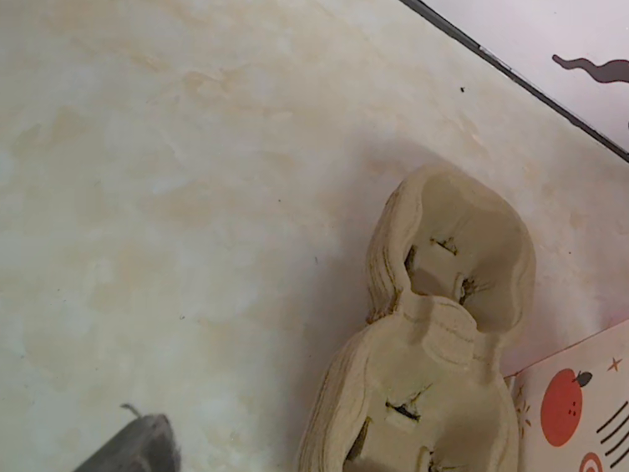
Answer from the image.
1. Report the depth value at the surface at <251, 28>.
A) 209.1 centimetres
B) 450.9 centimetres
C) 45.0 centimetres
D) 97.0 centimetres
C)
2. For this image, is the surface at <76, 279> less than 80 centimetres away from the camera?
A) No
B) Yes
B)
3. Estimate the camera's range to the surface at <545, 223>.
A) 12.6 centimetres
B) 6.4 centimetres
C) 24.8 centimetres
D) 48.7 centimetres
D)
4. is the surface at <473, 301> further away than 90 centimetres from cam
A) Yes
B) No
B)
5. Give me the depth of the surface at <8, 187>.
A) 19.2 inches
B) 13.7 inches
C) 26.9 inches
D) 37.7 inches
B)
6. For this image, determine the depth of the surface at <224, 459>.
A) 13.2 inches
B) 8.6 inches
A)
